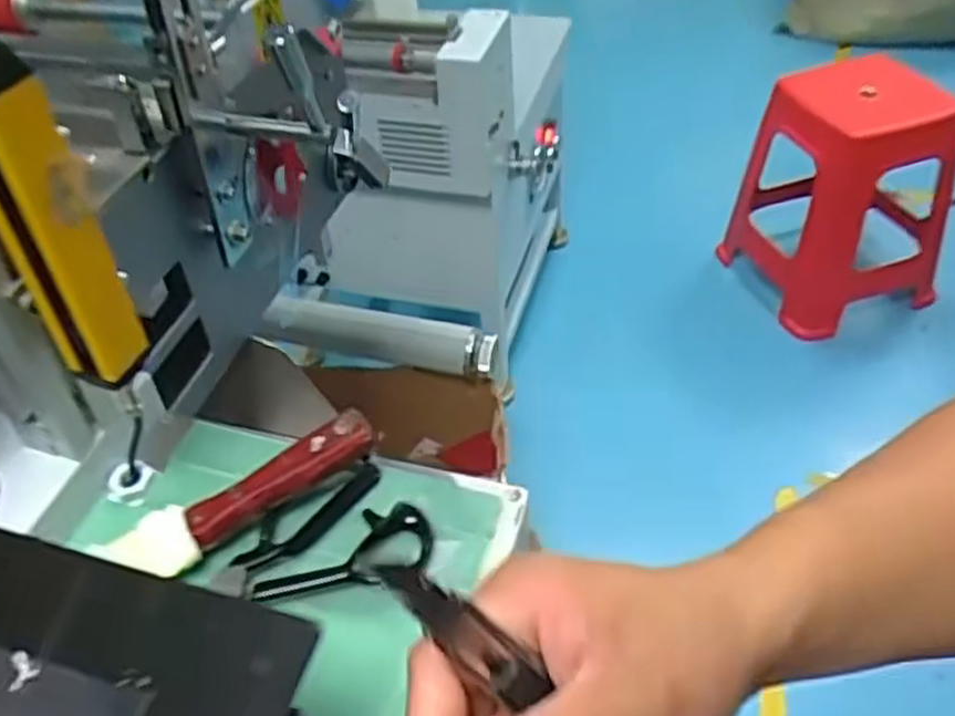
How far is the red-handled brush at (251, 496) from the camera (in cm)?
48.4
